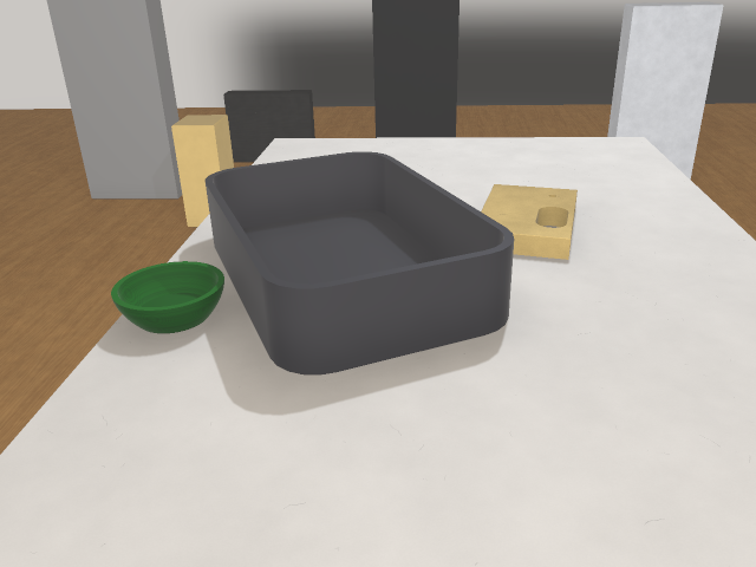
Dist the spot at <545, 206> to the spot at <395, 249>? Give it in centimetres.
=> 15.5
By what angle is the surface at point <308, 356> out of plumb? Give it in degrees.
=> 0
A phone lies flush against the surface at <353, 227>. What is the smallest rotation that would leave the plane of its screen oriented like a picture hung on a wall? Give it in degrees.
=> 90
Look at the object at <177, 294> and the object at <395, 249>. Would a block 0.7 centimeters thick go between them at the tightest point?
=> yes
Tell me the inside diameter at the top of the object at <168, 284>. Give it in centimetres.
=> 7.0
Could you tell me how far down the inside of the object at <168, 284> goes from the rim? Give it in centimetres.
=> 2.1
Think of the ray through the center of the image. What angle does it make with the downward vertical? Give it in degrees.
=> 63
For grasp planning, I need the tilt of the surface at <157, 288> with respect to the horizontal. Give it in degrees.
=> 58
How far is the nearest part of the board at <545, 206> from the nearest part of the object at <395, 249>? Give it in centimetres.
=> 2.9
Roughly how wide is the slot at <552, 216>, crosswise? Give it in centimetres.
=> 2.7
